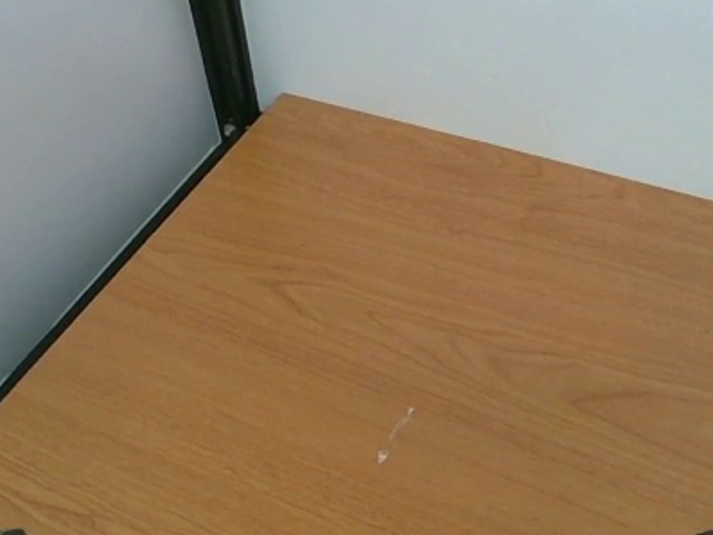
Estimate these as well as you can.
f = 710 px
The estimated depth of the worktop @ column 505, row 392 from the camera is 0.406 m.
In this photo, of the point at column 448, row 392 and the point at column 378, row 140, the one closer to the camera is the point at column 448, row 392.
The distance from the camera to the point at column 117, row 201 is 0.554 m.
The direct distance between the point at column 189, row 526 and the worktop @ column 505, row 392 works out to 0.191 m.
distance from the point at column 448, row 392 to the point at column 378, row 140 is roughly 0.242 m
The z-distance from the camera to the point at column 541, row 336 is 0.432 m.
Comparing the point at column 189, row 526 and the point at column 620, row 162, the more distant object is the point at column 620, row 162.
